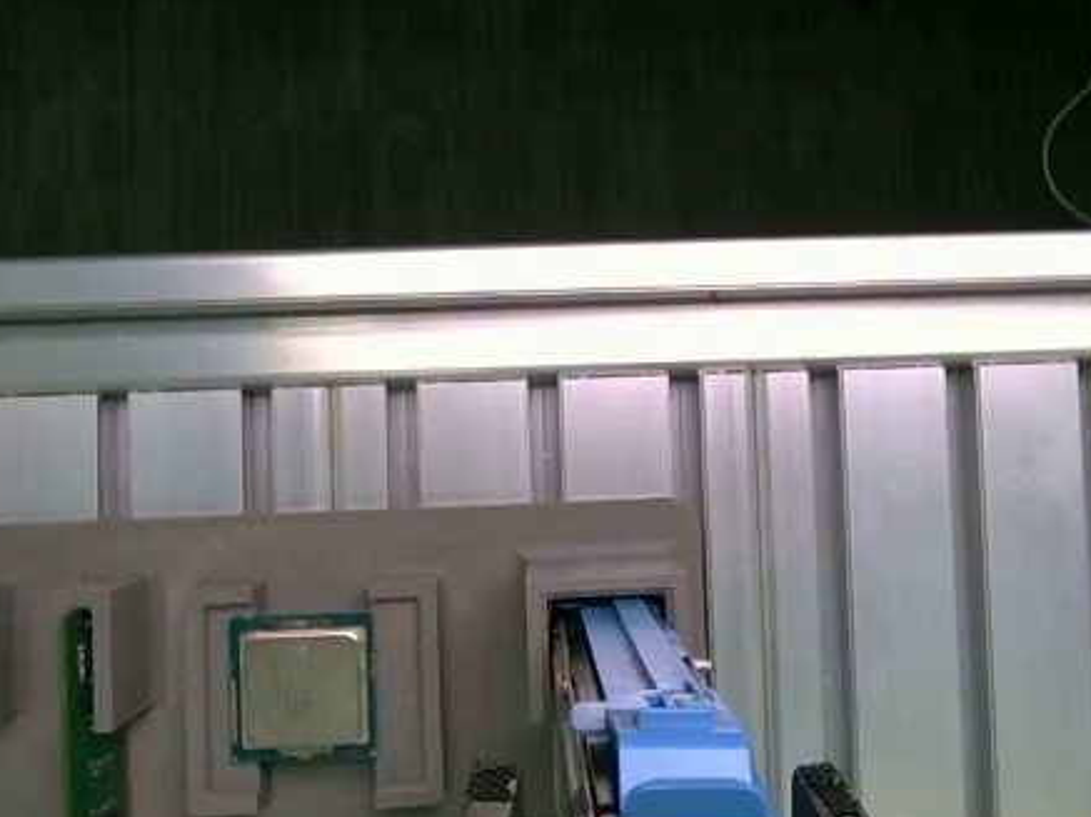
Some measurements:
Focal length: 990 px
Give me the width of the processor chip located at x=300, y=668, please.
[A] 1.4 inches
[B] 2.6 inches
[C] 9.5 inches
[D] 5.0 inches
-> [A] 1.4 inches
